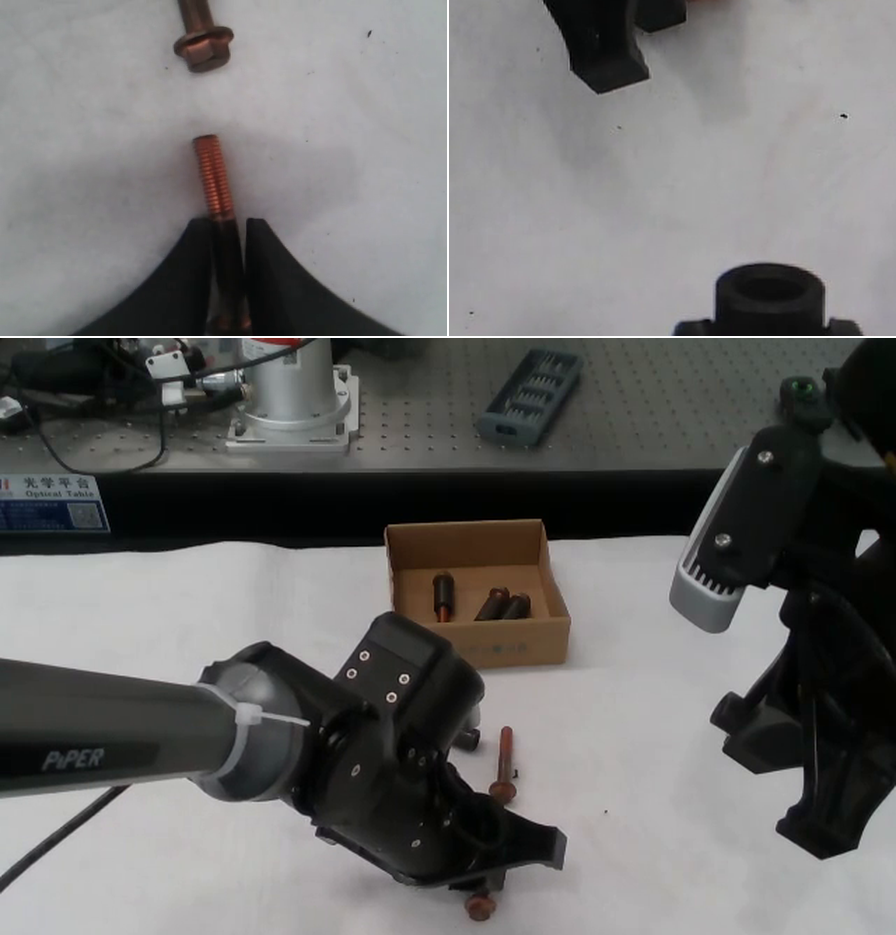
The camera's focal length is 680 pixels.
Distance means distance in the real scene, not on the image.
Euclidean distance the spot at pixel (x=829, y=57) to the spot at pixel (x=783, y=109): 37 millimeters
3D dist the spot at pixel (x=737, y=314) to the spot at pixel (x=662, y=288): 240 millimeters
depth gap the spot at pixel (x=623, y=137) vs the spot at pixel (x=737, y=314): 238 millimeters
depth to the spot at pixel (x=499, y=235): 337 millimeters
